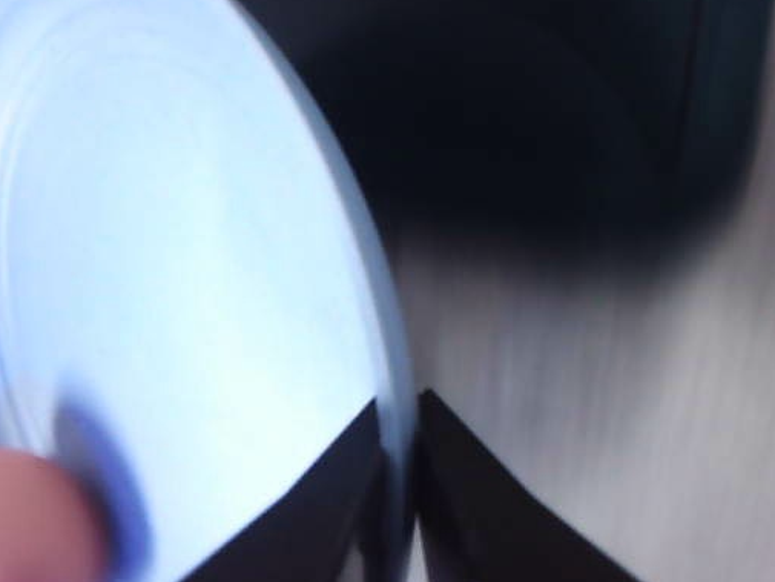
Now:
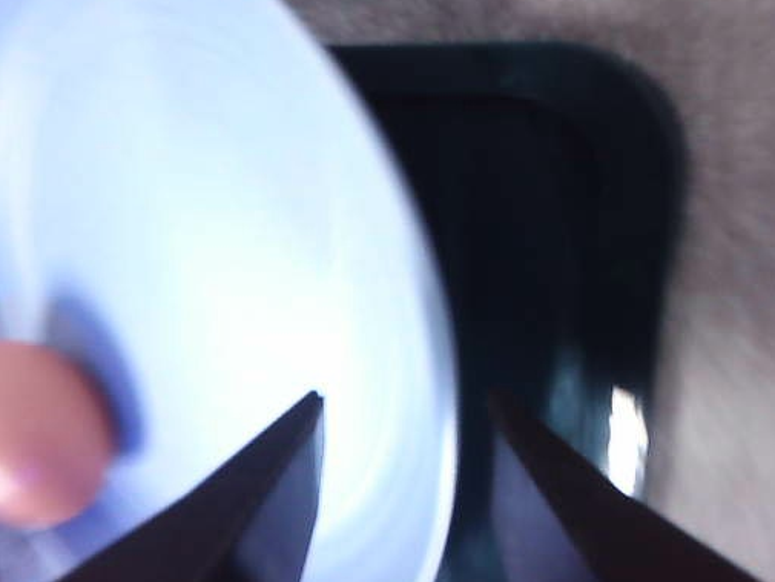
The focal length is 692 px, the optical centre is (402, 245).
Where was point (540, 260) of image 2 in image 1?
out of view
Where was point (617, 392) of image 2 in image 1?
out of view
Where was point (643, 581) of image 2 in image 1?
on the gripper
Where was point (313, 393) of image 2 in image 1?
on the gripper
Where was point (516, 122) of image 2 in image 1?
out of view
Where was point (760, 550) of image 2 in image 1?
out of view
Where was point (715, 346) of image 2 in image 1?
out of view
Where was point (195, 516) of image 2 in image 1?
on the gripper
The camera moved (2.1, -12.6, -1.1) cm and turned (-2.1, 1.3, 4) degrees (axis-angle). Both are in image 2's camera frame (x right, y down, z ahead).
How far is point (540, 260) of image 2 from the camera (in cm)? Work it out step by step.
Same point in image 1: out of view, so can't triangulate
Depth ≈ 13.1 cm
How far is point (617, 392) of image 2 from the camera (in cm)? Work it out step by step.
Same point in image 1: out of view, so can't triangulate
Depth ≈ 12.8 cm
